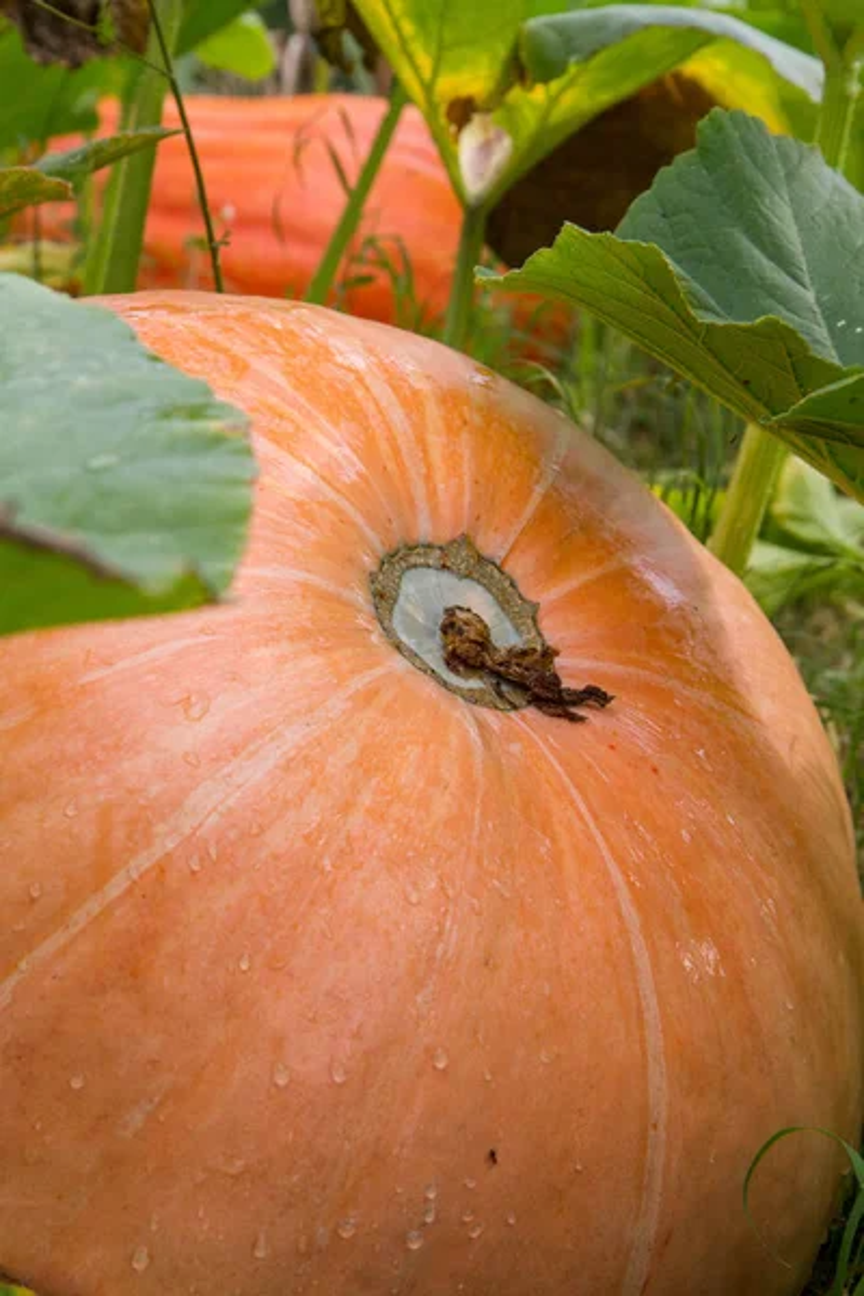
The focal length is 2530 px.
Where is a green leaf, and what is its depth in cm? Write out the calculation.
Location: (100, 154)
Edges: (35, 169), (178, 130)
Apparent span = √((178 − 35)² + (169 − 130)²) = 148 px
Physical span ≈ 8.8 cm
Distance from the camera = focal length × physical span / apparent span = 2530 × 8.8 / 148 = 150.4 cm
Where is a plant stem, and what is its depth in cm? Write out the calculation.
Location: (355, 201)
Edges: (314, 301), (402, 89)
Apparent span = √((402 − 314)² + (301 − 89)²) = 230 px
Physical span ≈ 17.3 cm
Distance from the camera = focal length × physical span / apparent span = 2530 × 17.3 / 230 = 190.3 cm
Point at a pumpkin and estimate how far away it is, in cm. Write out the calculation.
Location: (297, 199)
Edges: (55, 147), (461, 221)
Apparent span = √((461 − 55)² + (221 − 147)²) = 413 px
Physical span ≈ 40.1 cm
Distance from the camera = focal length × physical span / apparent span = 2530 × 40.1 / 413 = 245.6 cm
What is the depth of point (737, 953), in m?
1.331
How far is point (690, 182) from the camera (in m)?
1.429
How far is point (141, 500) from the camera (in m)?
1.057
